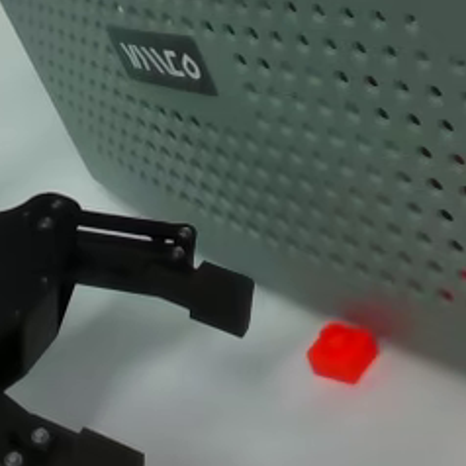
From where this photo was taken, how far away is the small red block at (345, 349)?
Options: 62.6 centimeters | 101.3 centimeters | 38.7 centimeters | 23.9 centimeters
38.7 centimeters
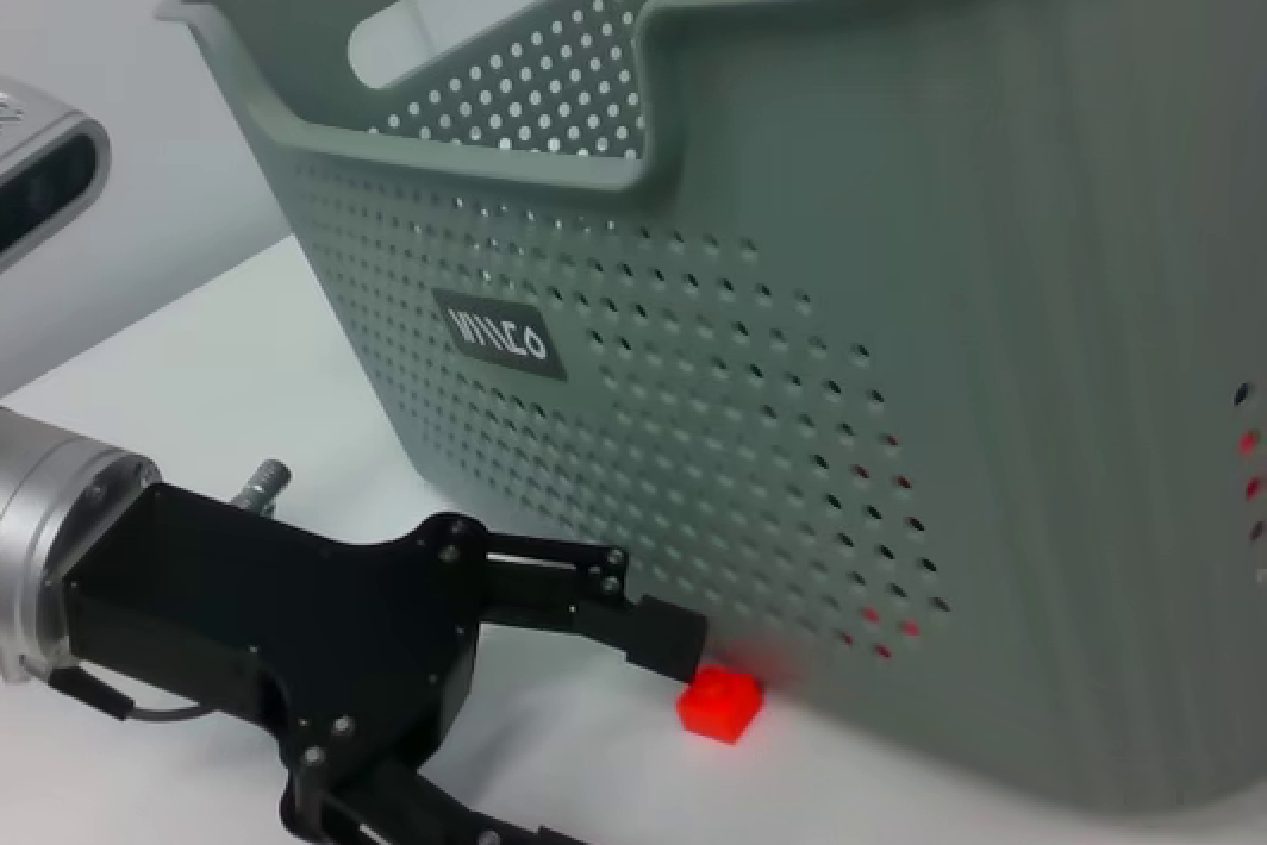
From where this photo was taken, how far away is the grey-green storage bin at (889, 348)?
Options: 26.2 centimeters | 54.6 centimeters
26.2 centimeters
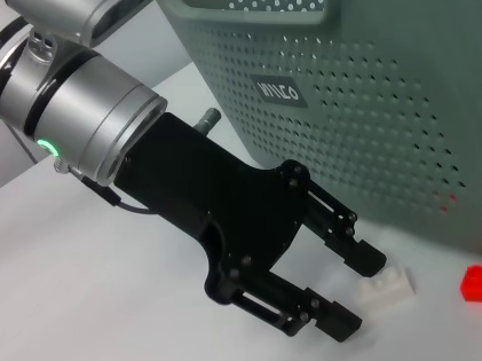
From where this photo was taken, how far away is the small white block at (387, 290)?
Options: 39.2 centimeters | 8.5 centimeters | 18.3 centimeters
39.2 centimeters
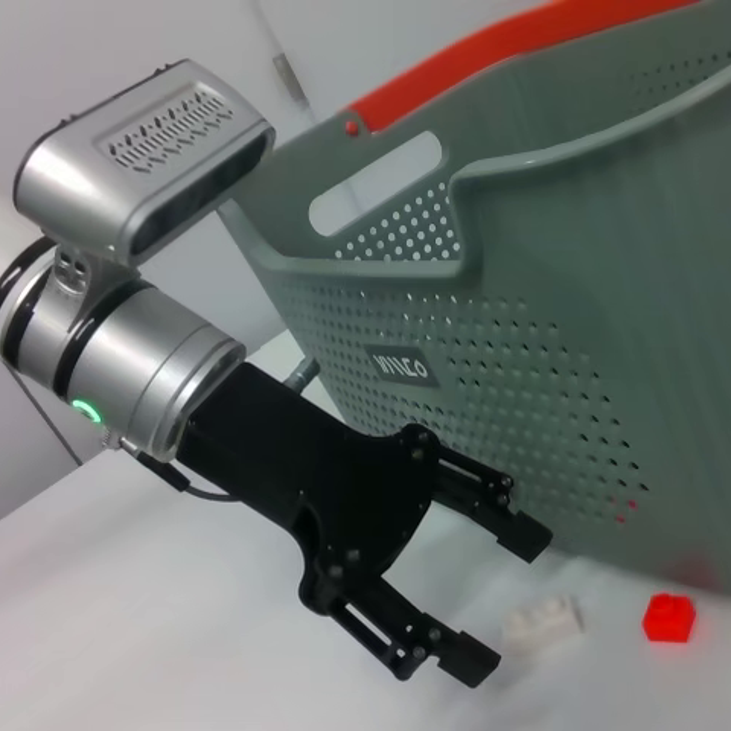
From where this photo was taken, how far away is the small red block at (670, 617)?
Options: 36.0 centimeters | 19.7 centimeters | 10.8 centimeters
36.0 centimeters
